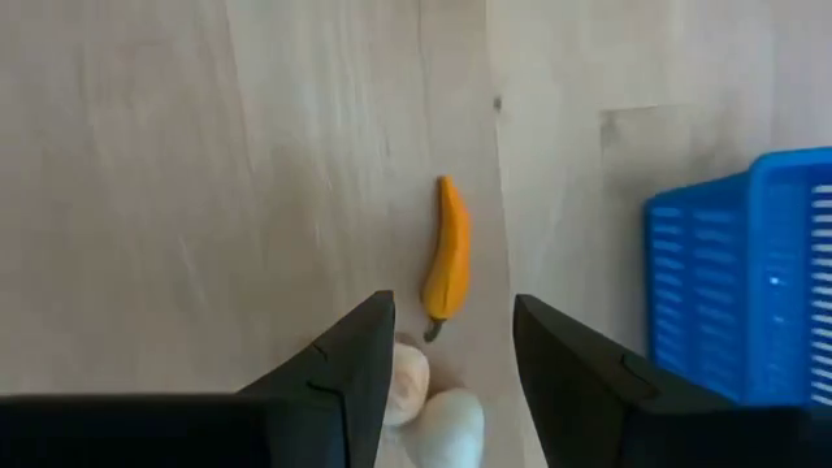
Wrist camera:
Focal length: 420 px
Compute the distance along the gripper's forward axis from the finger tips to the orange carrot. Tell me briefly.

Along the gripper's pointing direction, the orange carrot lies ahead of the fingertips by 46mm.

